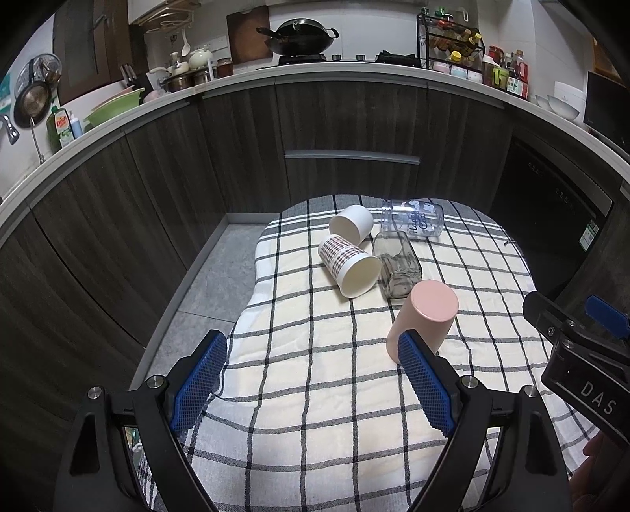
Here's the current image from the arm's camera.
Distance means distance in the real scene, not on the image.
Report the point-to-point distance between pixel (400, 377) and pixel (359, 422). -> 8.0cm
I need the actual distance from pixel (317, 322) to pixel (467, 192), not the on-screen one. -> 102.8cm
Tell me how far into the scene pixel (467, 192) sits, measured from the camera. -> 93.3cm
